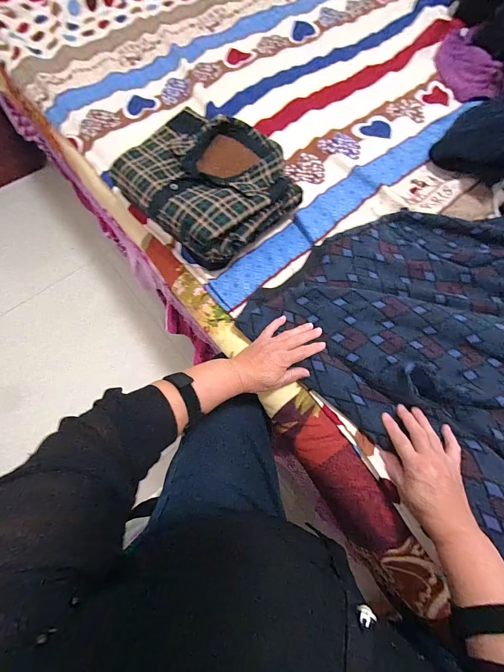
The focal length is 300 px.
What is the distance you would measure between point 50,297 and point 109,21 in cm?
92.2

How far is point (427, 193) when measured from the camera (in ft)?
2.094

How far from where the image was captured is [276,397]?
488 millimetres

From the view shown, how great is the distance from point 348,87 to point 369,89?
54 mm

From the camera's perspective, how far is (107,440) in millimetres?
302

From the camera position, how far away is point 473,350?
0.459 metres

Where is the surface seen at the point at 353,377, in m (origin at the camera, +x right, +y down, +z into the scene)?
(0.155, 0.063, 0.454)

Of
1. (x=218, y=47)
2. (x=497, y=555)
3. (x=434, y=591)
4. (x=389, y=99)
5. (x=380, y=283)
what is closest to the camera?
(x=497, y=555)

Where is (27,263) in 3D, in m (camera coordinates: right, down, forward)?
(-1.120, -0.360, 1.483)

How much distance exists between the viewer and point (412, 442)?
0.409 meters

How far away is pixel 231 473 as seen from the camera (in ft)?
1.560

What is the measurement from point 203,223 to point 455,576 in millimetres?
559

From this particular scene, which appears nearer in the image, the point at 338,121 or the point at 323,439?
the point at 323,439

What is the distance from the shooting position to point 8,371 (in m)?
1.070

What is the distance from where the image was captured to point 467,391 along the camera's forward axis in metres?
0.436

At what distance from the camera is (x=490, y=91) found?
742mm

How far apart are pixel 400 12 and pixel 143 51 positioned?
2.618 ft

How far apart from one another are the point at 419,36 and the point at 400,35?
0.181ft

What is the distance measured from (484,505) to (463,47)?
112.1 cm

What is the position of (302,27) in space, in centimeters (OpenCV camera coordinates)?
(15.4, -93.9, 90.6)

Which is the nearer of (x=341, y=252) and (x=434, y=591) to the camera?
(x=434, y=591)

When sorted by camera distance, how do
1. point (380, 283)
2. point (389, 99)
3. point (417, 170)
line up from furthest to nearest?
1. point (389, 99)
2. point (417, 170)
3. point (380, 283)

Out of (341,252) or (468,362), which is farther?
(341,252)
